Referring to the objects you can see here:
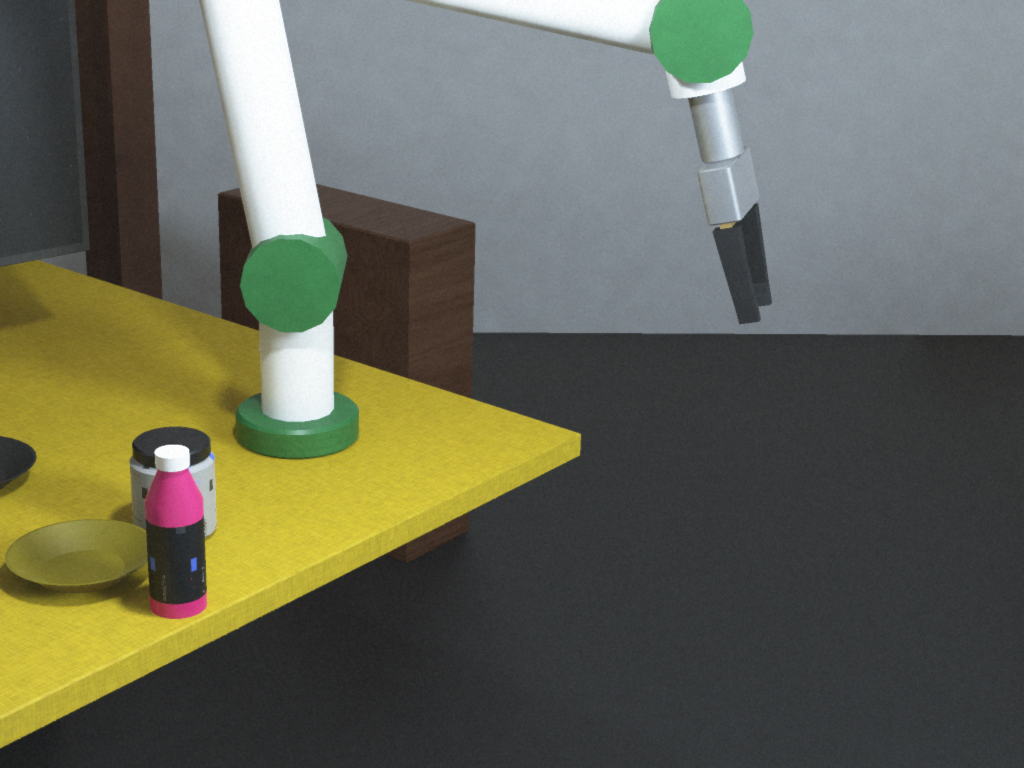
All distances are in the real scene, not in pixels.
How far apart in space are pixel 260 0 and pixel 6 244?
0.495m

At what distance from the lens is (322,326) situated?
1853 millimetres

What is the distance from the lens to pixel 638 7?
1742 mm

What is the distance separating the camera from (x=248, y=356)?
216.8cm

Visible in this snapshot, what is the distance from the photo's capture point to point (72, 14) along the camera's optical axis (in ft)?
6.460

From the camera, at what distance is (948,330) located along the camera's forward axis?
4.763 meters

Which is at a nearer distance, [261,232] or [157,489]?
[157,489]

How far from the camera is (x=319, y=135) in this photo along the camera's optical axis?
4.432 meters

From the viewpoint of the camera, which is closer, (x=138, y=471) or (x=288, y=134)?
(x=138, y=471)

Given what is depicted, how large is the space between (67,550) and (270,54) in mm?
545

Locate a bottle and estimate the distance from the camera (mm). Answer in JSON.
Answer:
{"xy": [175, 537], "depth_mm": 1493}

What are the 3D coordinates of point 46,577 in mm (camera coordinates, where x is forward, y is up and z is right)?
(1580, -182, -438)

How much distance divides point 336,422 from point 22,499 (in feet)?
1.141

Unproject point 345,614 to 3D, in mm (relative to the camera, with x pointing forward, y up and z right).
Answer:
(3143, -431, -312)

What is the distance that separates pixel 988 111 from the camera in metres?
4.542

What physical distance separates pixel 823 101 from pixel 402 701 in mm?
2323

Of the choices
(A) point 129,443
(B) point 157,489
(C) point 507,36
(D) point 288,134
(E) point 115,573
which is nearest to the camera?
(B) point 157,489

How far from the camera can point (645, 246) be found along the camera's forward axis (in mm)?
4608
